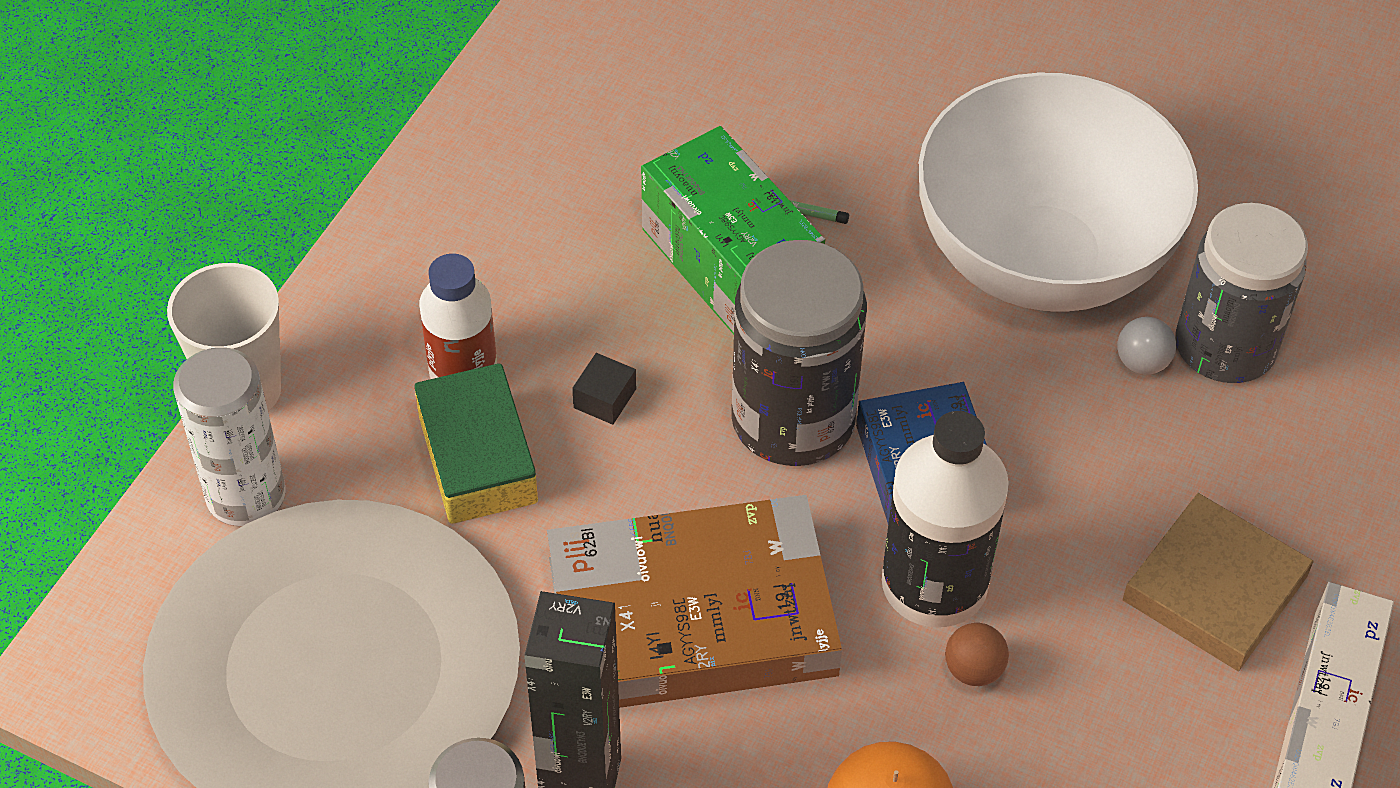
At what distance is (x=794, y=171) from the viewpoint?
1.78 meters

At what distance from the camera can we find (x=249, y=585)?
1562 mm

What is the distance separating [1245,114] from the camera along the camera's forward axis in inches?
71.63

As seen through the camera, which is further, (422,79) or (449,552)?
(422,79)

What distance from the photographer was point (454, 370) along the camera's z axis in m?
1.64

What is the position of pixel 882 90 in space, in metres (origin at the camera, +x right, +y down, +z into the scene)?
(0.138, -0.229, 1.831)

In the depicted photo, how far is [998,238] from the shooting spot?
1.74 meters

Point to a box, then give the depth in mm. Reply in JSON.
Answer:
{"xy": [1217, 581], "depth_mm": 1554}

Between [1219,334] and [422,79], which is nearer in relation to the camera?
[1219,334]

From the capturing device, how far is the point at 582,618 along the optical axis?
4.401 ft

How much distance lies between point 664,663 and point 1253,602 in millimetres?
379

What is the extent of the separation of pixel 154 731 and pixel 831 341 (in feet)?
1.59

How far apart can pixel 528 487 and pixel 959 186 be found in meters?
0.40

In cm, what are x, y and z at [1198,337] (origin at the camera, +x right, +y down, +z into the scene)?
(33.9, -3.8, 164.7)

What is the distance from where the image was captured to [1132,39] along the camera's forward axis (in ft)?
6.12

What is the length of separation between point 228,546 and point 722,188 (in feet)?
1.36

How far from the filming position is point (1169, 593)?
1.55 meters

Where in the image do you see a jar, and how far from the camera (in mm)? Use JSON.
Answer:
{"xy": [1242, 292], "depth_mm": 1591}

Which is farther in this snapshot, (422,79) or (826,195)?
(422,79)
